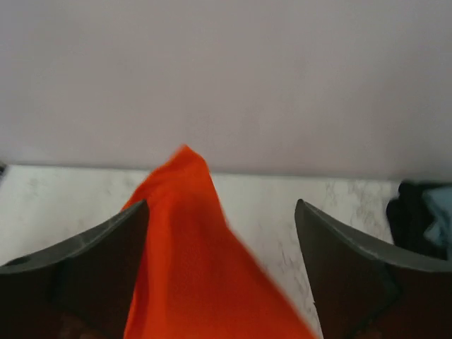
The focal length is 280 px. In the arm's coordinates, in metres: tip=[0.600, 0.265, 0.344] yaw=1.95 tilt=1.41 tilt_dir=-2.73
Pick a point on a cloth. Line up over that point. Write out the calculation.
Cloth: pixel (438, 199)
Spot straight below the gripper: (260, 287)
Offset right in the image ≈ 0.246 m
Offset up in the image ≈ 0.091 m
Image right, in the arm's axes = (cos(yaw), sin(yaw)) = (cos(1.95), sin(1.95)) = (-0.370, 0.929)
Image up, in the arm's axes = (-sin(yaw), cos(yaw)) = (-0.929, -0.370)
Move = offset right * image right + offset up * image up = 0.246 * (-0.370, 0.929) + 0.091 * (-0.929, -0.370) = (-0.176, 0.195) m
New position = tip + move = (0.600, 0.265) + (-0.176, 0.195) = (0.424, 0.460) m
Length of the move = sqrt((-0.176)^2 + 0.195^2) = 0.263 m
Already lined up (within 0.02 m)? 0.263 >= 0.02, so no
